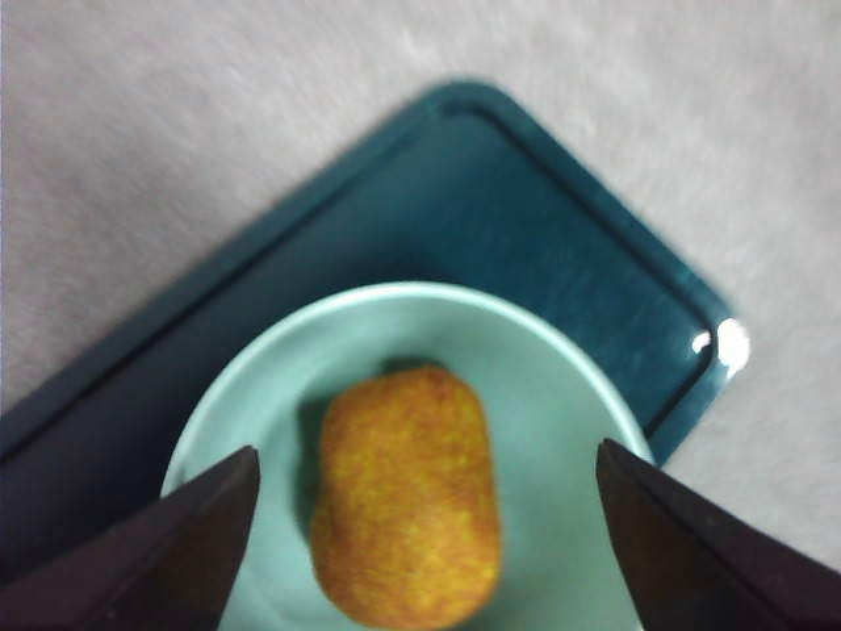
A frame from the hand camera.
the brown kiwifruit z distance from camera:
16 cm
horizontal and vertical end effector correction for the brown kiwifruit:
left: 1 cm, down: 3 cm
